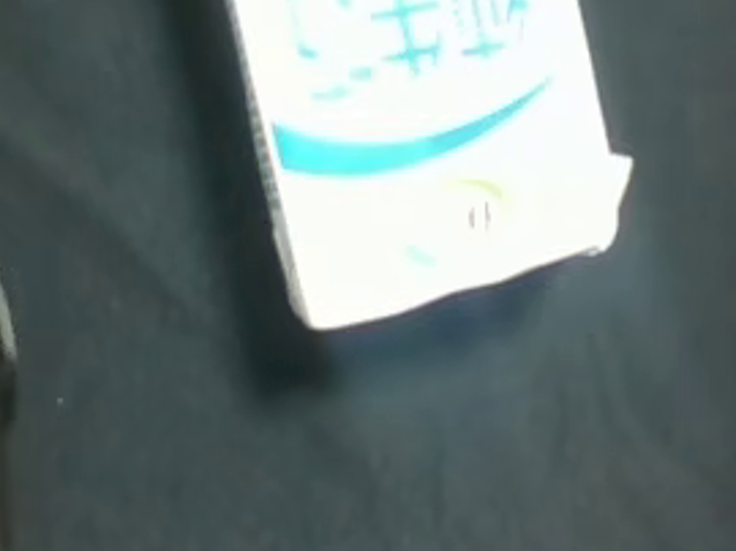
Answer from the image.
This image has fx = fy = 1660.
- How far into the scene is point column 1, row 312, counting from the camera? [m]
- 0.345 metres
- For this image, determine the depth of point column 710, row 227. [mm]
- 379 millimetres
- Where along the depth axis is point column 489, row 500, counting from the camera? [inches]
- 14.6 inches
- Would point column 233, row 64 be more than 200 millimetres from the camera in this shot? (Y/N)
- Y
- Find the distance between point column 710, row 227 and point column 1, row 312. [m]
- 0.158 metres
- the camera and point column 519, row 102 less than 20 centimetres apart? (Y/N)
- N
